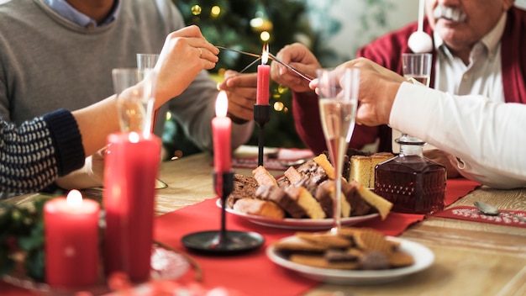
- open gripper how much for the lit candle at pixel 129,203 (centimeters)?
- Maybe 5.5 centimeters.
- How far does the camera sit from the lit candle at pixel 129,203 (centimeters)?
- 113.1 centimeters from the camera.
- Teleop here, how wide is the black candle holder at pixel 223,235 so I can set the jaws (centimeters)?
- Somewhere near 10.6 centimeters.
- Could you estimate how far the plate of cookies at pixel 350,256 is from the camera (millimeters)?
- It's roughly 1167 millimeters from the lens.
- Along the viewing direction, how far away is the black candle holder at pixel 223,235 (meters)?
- Around 1.312 meters.
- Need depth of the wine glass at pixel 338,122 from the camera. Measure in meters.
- It's about 1.290 meters away.
